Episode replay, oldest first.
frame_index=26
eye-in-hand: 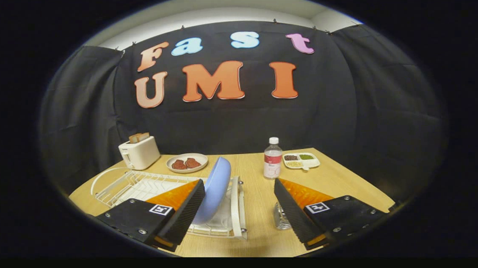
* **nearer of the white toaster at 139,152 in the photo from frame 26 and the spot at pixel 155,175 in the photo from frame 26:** the spot at pixel 155,175 in the photo from frame 26
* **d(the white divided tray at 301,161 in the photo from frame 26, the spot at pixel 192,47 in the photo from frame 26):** 92.1 cm
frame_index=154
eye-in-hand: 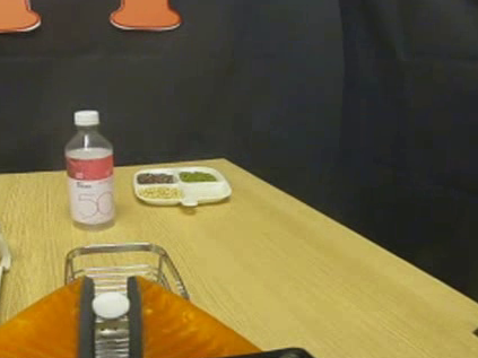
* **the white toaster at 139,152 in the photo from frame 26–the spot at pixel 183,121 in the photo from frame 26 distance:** 34.2 cm
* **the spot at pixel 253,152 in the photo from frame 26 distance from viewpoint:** 77.9 cm
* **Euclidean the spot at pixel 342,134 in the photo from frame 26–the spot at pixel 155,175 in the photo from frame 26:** 102.4 cm
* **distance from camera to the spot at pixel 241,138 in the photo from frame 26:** 76.3 cm
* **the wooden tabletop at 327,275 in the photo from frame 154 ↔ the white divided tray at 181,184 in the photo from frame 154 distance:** 30.3 cm
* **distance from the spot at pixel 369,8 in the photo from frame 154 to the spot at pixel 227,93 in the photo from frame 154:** 46.7 cm
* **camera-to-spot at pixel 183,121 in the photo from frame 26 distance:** 75.7 cm
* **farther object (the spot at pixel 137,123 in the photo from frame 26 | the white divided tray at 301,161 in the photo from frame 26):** the spot at pixel 137,123 in the photo from frame 26
